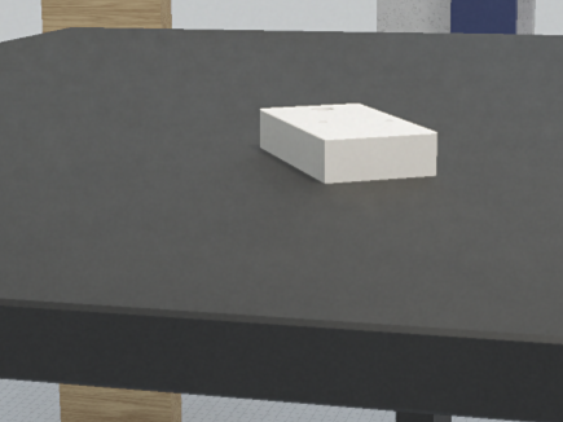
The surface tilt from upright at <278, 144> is 0 deg.
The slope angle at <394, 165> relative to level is 90 deg.
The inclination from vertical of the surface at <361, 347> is 0 deg.
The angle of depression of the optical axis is 13 deg.
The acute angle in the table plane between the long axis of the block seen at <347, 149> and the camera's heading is 18 deg.
